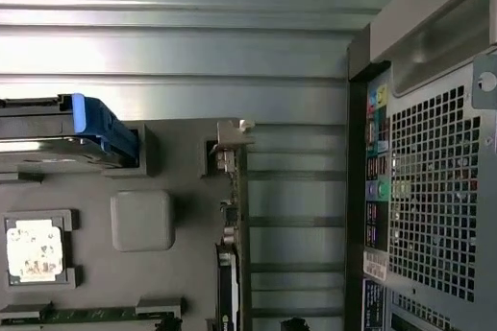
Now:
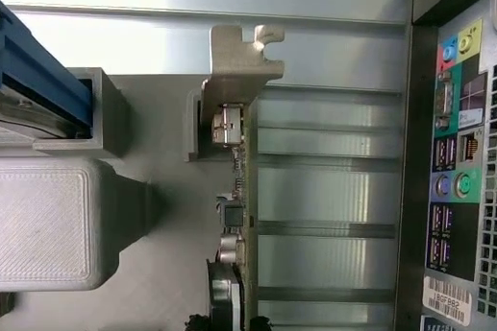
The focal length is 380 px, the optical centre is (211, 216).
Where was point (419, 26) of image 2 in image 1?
[354, 82]
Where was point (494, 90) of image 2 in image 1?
[393, 130]
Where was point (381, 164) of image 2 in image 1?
[334, 175]
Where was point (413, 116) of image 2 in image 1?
[352, 143]
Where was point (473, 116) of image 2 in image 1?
[384, 145]
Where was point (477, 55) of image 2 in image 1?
[385, 105]
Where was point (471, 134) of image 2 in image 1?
[383, 157]
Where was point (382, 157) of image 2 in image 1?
[334, 170]
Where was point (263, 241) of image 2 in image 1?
[253, 231]
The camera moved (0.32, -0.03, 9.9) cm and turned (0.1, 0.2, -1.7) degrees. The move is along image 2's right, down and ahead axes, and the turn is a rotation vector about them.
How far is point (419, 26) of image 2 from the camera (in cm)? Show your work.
Match in image 1: (354, 82)
Lens distortion: small
With the camera's turn undone = (354, 82) rotated by (-0.1, -0.2, 1.7) degrees = (356, 87)
Parallax in x = 356 - 419 = -63 px
Pixels from centre = 356 - 211 = 145 px
Depth = (focal length × move right - pixels from centre × move ahead) / parallax = (380 × 0.32 - 145 × 9.9) / (-63) = (121.6 - 1435.5) / (-63) = -1313.9 / (-63) = 20.9 cm
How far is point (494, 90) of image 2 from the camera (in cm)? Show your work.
Match in image 1: (393, 130)
Lens distortion: small
With the camera's turn undone = (393, 130) rotated by (-0.1, -0.2, 1.7) degrees = (394, 136)
Parallax in x = 394 - 494 = -100 px
Pixels from centre = 394 - 211 = 183 px
Depth = (focal length × move right - pixels from centre × move ahead) / parallax = (380 × 0.32 - 183 × 9.9) / (-100) = (121.6 - 1811.7) / (-100) = -1690.1 / (-100) = 16.9 cm
